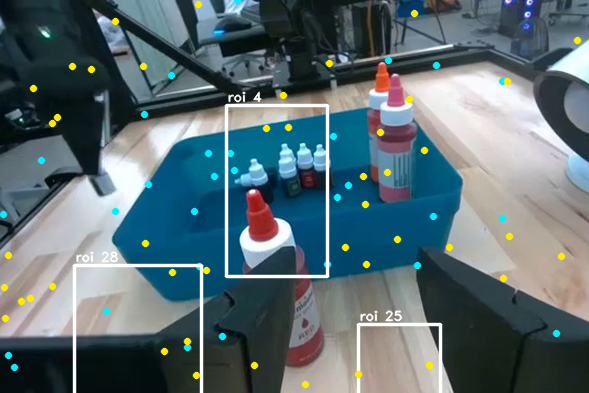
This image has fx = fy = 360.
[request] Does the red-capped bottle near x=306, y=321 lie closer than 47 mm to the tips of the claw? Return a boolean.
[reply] False
